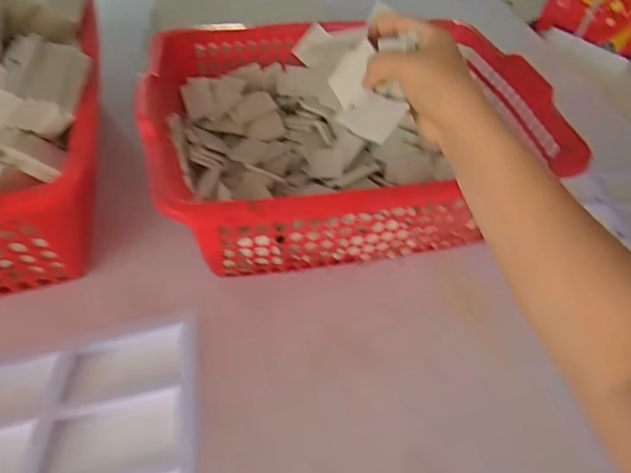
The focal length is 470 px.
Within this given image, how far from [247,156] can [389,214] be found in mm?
222

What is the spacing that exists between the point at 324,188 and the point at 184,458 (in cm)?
37.3

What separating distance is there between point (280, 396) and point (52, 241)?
0.932 ft

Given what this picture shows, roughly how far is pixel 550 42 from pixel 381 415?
1.072 m

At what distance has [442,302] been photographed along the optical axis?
553 millimetres

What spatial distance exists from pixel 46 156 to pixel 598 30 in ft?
4.060

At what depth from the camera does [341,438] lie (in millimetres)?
467

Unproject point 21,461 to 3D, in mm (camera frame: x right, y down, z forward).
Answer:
(-198, 152, 314)

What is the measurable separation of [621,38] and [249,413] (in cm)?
120.6

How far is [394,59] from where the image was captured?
1.245ft

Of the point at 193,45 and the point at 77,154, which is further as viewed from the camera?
the point at 193,45

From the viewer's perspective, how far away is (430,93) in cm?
36.8

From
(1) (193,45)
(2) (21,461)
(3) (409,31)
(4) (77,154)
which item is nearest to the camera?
(2) (21,461)

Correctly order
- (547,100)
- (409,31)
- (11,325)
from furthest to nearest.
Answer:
(547,100) → (11,325) → (409,31)

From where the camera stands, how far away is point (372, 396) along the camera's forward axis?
492 millimetres

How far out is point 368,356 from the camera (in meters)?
0.526

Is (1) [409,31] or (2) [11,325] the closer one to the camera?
(1) [409,31]

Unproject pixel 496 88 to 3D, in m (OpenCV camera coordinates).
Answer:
(0.256, -0.210, 0.659)

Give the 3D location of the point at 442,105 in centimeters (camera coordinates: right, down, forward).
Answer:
(9.9, -10.2, 36.5)

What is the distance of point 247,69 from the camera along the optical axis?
67.5cm

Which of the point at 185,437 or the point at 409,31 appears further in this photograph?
the point at 409,31

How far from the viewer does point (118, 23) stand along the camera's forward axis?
53.27 inches

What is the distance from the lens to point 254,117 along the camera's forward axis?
26.00 inches
